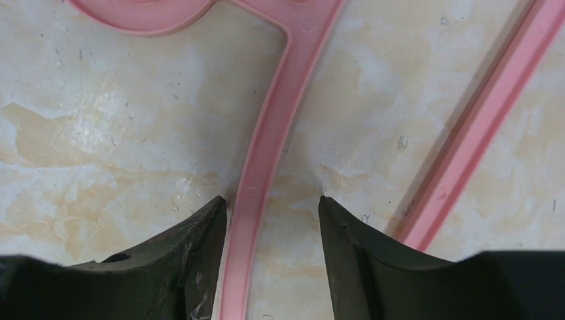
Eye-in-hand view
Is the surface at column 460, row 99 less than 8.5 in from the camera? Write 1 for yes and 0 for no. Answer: 1
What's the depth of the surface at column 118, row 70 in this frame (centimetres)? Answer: Somewhere near 13.2 cm.
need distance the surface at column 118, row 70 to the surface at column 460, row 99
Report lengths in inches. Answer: Around 6.7 in, point to point.
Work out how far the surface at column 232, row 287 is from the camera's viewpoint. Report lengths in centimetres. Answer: It's 16.2 cm away.
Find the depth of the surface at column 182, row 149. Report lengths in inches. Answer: 5.6 in or so.
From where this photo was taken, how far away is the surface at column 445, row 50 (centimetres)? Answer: Roughly 14.2 cm from the viewpoint.
